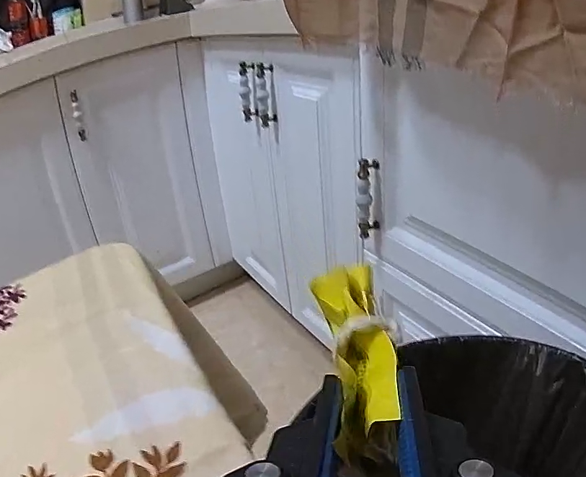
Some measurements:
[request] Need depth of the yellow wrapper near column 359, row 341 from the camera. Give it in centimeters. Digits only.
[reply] 12.6
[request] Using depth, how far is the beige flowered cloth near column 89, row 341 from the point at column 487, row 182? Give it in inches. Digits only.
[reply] 15.6
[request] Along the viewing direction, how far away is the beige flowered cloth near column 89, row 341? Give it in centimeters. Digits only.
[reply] 24.1
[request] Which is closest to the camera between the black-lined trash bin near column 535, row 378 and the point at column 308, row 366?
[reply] black-lined trash bin near column 535, row 378
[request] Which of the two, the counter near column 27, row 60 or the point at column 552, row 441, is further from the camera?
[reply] counter near column 27, row 60
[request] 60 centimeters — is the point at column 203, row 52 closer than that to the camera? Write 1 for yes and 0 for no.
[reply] 0
